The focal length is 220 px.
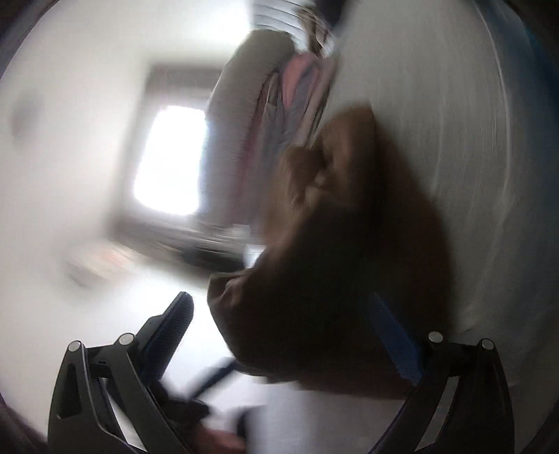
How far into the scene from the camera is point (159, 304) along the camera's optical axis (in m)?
1.639

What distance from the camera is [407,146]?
183 millimetres

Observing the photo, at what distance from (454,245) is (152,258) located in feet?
9.640

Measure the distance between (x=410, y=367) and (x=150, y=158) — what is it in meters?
2.925

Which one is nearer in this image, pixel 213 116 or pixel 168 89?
pixel 213 116

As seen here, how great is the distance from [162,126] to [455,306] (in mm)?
2952

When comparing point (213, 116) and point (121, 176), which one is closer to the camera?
point (213, 116)

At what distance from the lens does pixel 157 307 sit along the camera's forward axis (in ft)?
5.170

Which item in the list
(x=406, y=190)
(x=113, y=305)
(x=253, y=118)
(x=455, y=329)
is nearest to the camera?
(x=455, y=329)

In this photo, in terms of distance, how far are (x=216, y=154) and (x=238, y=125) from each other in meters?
0.137

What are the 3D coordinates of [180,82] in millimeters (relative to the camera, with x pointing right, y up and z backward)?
(-1304, 1928, -2056)

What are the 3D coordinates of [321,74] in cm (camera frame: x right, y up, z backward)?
(12.4, 49.5, -53.9)

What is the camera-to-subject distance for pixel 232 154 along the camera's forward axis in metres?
0.738

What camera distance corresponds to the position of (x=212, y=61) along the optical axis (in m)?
1.900

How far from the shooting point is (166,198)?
234.9 cm

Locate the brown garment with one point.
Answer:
(332, 279)

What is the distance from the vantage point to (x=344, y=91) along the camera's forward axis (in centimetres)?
43.3

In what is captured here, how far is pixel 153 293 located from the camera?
5.729 ft
